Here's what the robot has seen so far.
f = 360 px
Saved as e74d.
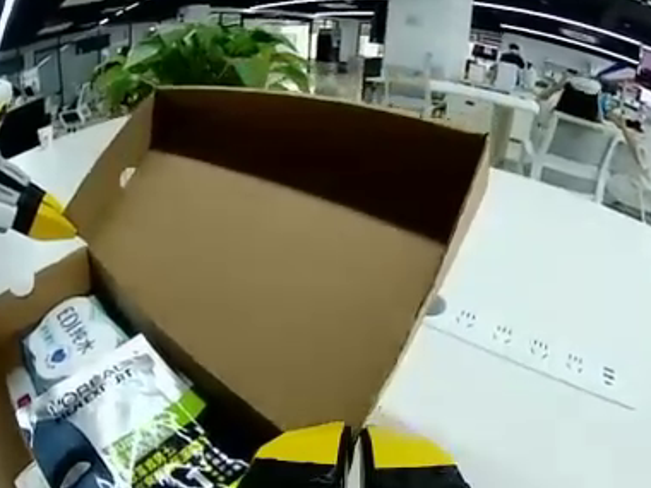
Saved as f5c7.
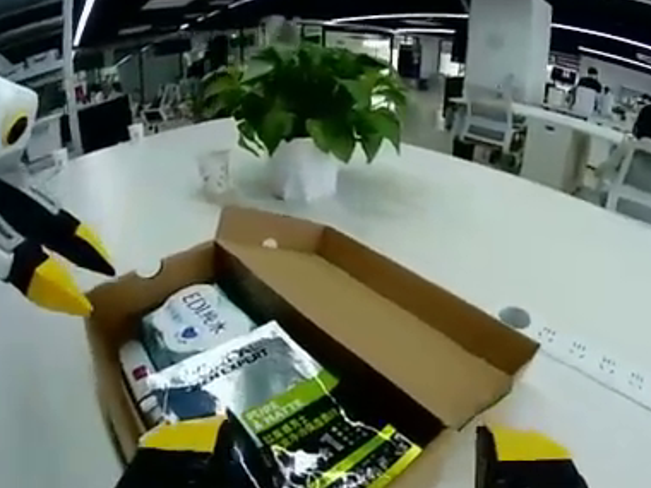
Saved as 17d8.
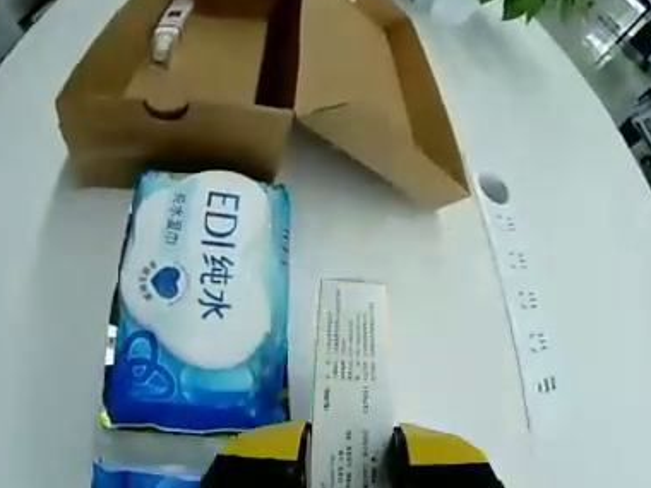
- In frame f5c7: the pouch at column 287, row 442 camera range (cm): 19
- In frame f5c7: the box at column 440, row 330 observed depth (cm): 34
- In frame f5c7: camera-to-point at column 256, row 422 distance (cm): 20
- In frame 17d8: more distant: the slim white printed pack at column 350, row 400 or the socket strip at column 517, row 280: socket strip
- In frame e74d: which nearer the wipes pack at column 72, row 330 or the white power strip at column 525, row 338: wipes pack
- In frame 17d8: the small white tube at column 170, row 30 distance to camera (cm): 30
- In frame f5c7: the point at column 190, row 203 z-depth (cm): 70
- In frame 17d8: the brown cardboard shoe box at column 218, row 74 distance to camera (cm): 32
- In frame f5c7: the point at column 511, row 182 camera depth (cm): 83
